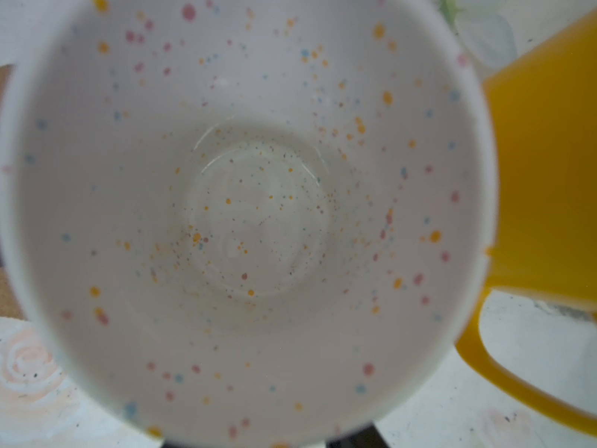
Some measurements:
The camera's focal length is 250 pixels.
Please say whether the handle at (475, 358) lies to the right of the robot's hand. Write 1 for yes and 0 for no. 1
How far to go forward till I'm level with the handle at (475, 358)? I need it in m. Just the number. 0.014
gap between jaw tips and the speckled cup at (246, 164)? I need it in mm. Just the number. 94
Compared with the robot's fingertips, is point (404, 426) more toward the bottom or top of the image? bottom
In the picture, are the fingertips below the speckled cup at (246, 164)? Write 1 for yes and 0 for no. 1
